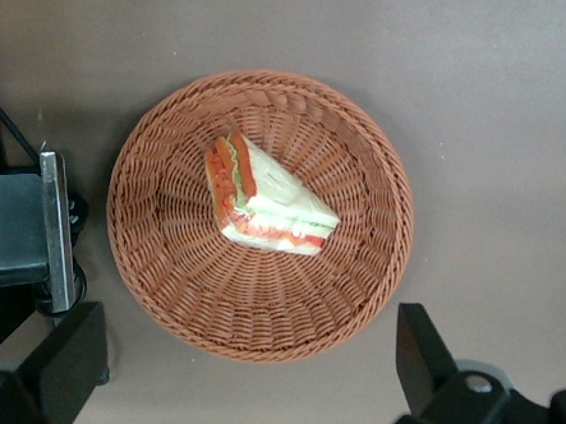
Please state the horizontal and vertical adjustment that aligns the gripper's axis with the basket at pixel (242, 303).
Move 3.9 cm to the left and 17.0 cm down.
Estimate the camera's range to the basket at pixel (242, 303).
It's about 53.0 cm away.
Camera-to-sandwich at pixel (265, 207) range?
Looks like 40.5 cm.
